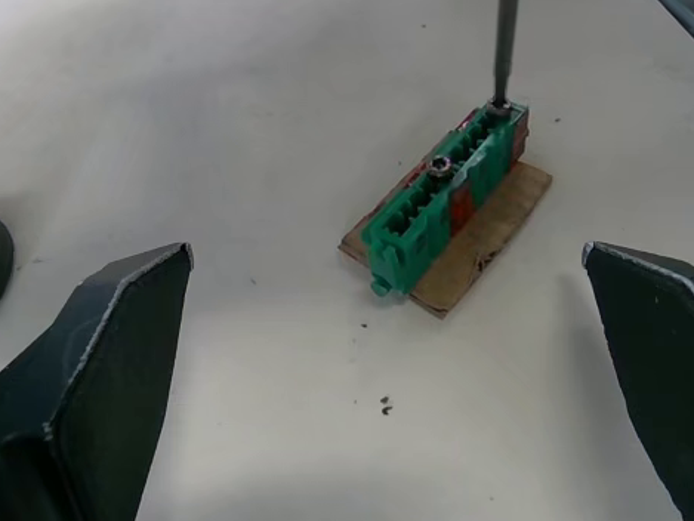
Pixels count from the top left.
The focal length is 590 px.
Q: Is the distance from the camera to the green block at (447, 190) smaller than the distance from the camera to point (68, 49)? True or false?
A: True
Q: Range to point (262, 373)? Write numbers in words.
A: Eleven centimetres
Q: Measure how far the green block at (447, 190) and point (551, 244) are from each other. Write numbers in words.
A: Three centimetres
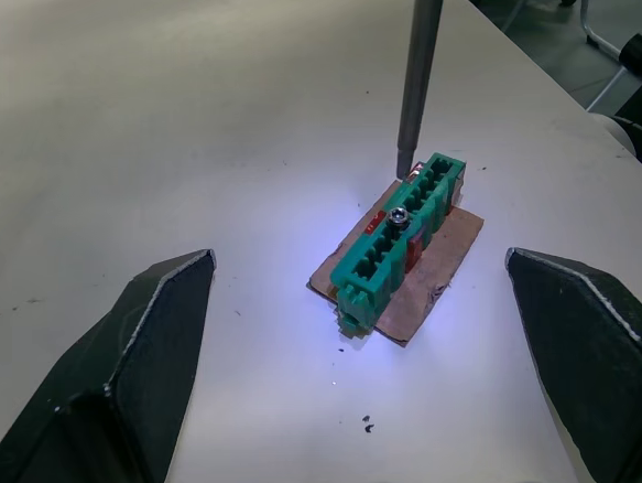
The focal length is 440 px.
Q: Is the distance from the camera to point (487, 42) smaller than the distance from the camera to the small green ribbed block at (400, 242)? True or false?
A: False
Q: Range to point (638, 386)? Write numbers in words.
A: Six centimetres
Q: Measure how far the small green ribbed block at (400, 242) and point (410, 383) are from each other. Write numbers in words.
A: Three centimetres
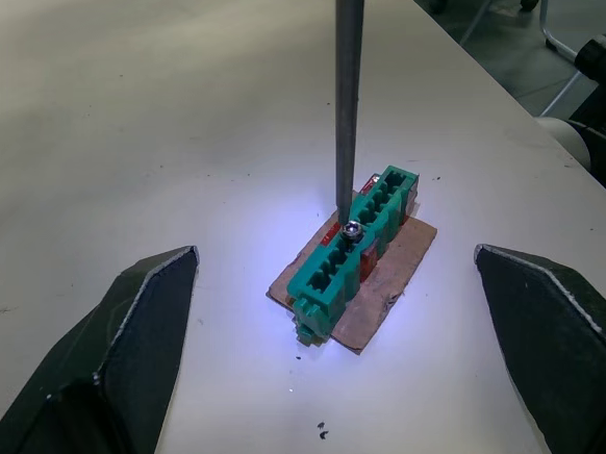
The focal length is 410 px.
Q: Is the distance from the camera to the small screw at (352, 230) smaller than the distance from the camera to point (591, 344)? True or false?
A: False
Q: Range to point (326, 370)? Write numbers in words.
A: Nine centimetres
Q: Measure how far point (343, 162) and the small screw at (352, 230) are from each other. Write numbers in words.
A: Two centimetres
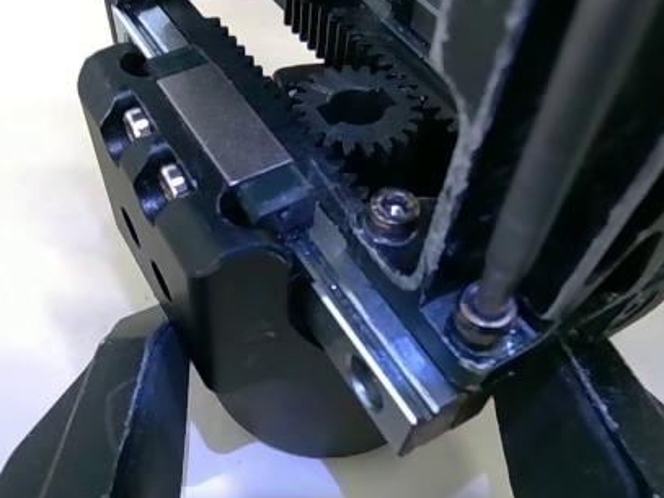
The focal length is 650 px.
Q: Range to the screw at (477, 320)? Write numbers in words.
A: Seven centimetres
Q: Measure how far the screw at (477, 320) and point (146, 382) are from each other. Write numbers in words.
A: Four centimetres
